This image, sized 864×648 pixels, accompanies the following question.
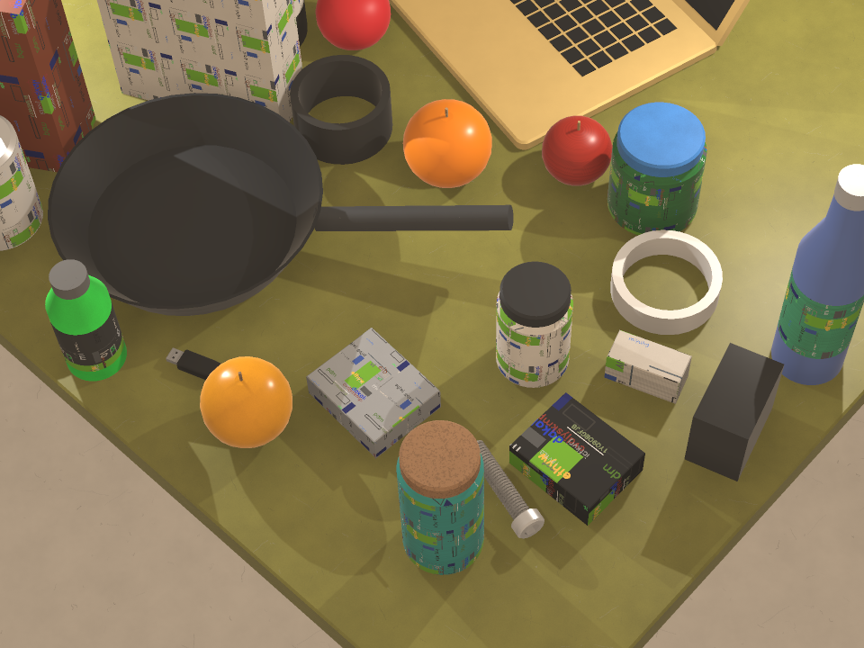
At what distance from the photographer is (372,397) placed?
52.68 inches

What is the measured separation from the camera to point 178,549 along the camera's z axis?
2054 millimetres

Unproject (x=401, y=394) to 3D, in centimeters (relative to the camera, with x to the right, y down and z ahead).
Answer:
(-2.4, 5.7, 133.9)

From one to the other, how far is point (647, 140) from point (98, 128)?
49.1 cm

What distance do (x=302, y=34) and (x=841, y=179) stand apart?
1.985 ft

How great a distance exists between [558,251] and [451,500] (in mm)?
345

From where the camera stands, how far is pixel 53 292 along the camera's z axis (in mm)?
1315

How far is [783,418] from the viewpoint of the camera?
1.348 meters

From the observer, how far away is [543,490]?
4.316ft

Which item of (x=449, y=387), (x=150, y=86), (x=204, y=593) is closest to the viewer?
(x=449, y=387)

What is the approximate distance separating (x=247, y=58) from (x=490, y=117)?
0.767 feet

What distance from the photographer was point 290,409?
1.324m

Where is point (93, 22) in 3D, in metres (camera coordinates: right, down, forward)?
(-0.333, -0.296, 1.621)

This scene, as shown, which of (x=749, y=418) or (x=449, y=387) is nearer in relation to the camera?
(x=749, y=418)

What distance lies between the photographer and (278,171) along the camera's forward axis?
1500 mm

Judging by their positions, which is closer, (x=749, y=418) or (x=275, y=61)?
(x=749, y=418)

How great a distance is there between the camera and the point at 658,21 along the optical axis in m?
1.586
